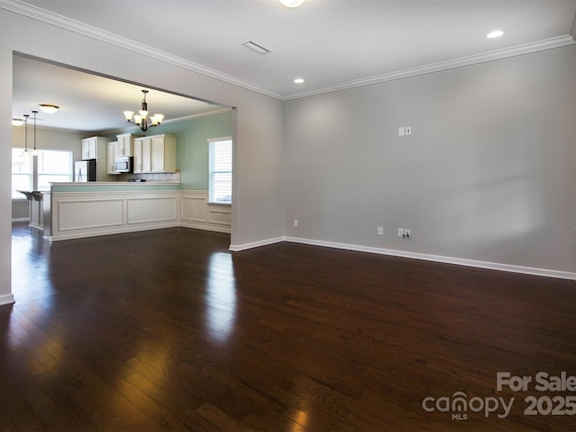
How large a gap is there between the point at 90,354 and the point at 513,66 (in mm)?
5244

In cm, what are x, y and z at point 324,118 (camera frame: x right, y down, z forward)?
(63, -169, 570)

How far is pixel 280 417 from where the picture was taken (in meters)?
1.51

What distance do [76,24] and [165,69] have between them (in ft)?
3.46

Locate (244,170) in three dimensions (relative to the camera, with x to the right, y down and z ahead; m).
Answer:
(-0.73, -0.75, 5.37)

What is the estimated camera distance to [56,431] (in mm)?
1369

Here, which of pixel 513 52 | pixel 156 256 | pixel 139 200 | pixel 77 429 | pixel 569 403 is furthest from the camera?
pixel 139 200

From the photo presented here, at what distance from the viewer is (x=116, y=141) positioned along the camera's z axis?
9.64m

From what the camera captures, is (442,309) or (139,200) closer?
(442,309)

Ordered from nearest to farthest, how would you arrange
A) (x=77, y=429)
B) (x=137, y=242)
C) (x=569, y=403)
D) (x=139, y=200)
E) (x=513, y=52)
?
(x=77, y=429), (x=569, y=403), (x=513, y=52), (x=137, y=242), (x=139, y=200)

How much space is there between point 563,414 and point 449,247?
3191mm

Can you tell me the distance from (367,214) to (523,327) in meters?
2.92

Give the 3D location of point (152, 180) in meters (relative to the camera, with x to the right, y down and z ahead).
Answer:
(-3.84, -1.00, 9.08)

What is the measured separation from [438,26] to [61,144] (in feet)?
34.1

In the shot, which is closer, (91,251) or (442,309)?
(442,309)

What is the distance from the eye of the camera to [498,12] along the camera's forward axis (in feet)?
10.5

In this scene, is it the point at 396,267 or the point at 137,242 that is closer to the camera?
the point at 396,267

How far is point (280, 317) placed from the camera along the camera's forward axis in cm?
267

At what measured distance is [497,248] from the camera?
4.24m

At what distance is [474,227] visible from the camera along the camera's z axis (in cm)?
438

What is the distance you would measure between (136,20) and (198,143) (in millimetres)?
4637

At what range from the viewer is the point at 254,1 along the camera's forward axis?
2947mm

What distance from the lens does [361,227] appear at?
5371 millimetres
